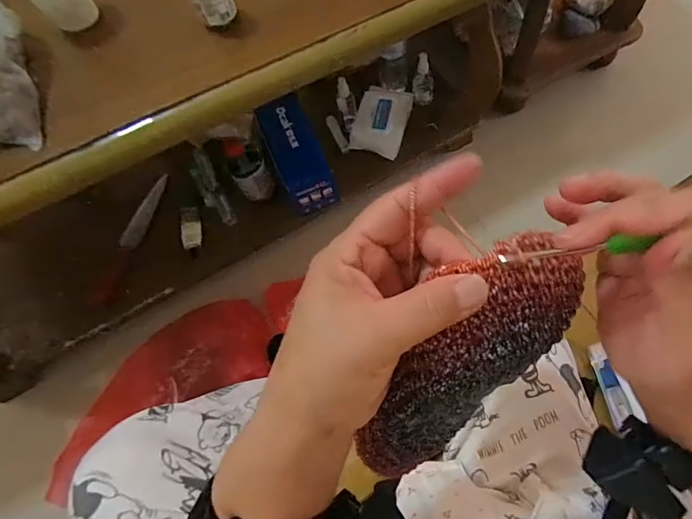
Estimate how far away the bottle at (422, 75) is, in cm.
88.7
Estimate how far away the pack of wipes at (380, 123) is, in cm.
90.4
